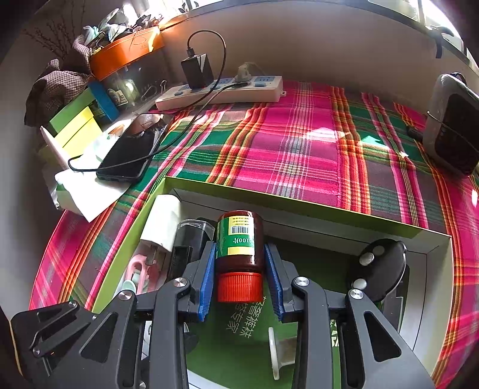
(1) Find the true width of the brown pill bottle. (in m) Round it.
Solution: about 0.03 meters
